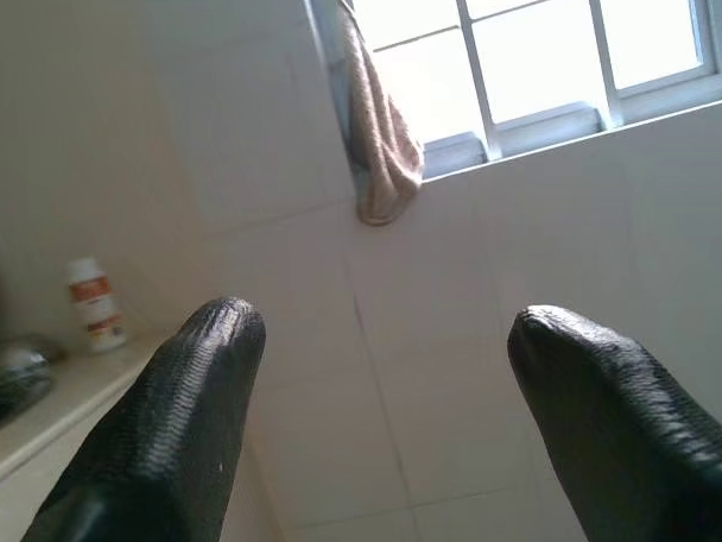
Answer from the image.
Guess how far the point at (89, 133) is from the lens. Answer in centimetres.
about 75.5 cm
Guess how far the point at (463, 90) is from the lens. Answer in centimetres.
about 70.8 cm
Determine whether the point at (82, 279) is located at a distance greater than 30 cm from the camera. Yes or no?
yes
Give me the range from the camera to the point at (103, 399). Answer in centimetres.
about 45.7 cm
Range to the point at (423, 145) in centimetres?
about 72.0 cm
